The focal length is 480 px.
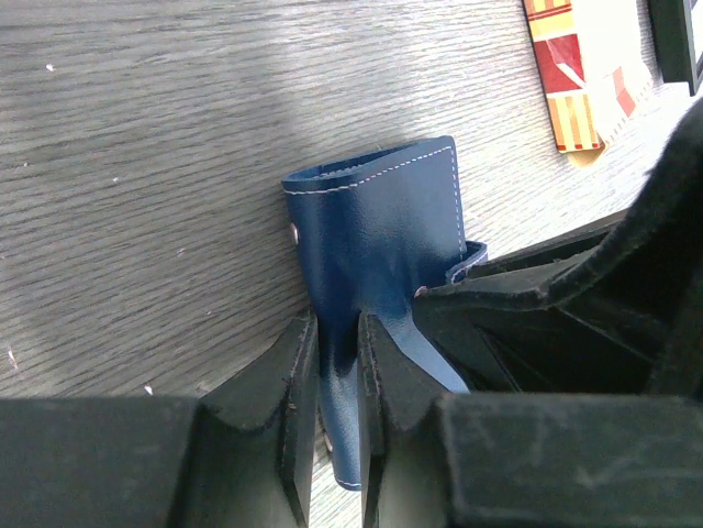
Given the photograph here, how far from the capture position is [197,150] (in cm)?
12.2

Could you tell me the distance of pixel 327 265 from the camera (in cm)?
13.3

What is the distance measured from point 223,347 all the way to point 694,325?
0.363 ft

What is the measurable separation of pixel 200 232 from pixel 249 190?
0.061ft

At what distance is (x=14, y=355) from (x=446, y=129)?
0.16 metres

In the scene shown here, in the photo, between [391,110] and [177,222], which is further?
[391,110]

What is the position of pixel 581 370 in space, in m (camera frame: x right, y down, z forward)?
(0.048, 0.022, 0.099)

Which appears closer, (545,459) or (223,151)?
(545,459)

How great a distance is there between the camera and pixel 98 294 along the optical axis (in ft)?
0.36

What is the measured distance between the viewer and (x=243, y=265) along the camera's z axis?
0.14 metres

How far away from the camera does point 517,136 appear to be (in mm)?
222

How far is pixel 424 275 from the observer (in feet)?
0.53

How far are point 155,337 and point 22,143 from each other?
0.05 metres

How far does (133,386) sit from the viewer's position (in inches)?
4.69

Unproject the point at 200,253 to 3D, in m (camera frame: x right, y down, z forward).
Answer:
(-0.041, -0.003, 0.127)

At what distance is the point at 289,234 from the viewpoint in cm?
14.5

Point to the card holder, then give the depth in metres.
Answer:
[377, 224], 0.139 metres

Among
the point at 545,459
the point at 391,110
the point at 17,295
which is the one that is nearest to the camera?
the point at 545,459
